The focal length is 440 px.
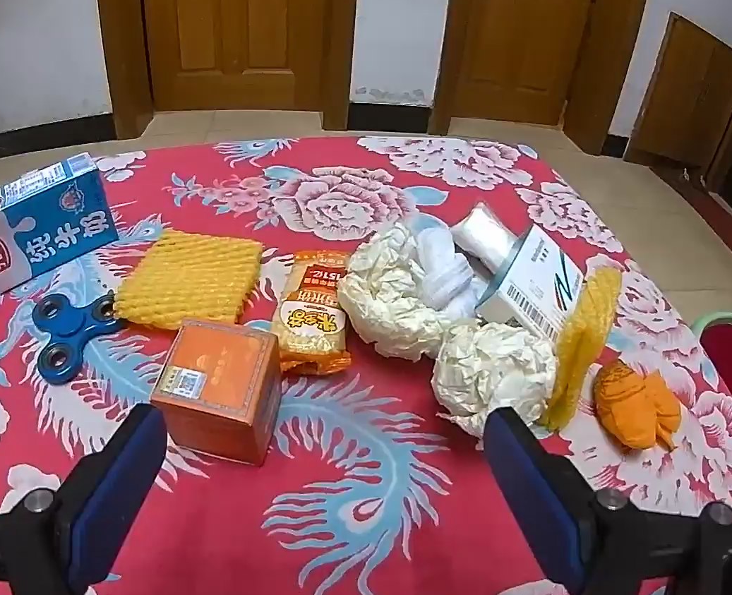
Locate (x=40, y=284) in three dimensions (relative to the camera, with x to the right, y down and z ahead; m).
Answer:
(-0.231, -0.009, 0.247)

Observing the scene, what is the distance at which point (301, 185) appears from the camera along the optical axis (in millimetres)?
361

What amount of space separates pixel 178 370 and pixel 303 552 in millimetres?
94

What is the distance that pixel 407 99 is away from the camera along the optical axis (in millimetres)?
1675

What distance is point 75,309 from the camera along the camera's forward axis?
22.5 centimetres

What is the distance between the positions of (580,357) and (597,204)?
1.687 meters

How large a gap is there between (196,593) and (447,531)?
0.114 meters

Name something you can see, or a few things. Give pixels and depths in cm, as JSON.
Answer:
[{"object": "orange box", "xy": [220, 389], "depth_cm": 16.0}, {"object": "milk carton", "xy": [44, 226], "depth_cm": 23.8}, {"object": "counter", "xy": [333, 530], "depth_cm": 17.1}]

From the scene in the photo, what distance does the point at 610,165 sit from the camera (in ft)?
6.243

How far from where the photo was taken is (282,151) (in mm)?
404

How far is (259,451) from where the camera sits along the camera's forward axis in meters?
0.177

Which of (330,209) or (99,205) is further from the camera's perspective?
(330,209)

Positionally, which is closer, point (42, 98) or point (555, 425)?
point (555, 425)

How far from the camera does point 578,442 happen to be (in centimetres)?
21.3

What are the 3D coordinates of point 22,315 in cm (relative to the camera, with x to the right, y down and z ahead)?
(-23.0, 1.3, 22.6)

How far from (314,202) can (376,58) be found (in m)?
1.462

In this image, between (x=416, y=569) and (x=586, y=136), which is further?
(x=586, y=136)

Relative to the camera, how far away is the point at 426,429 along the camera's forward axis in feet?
0.697
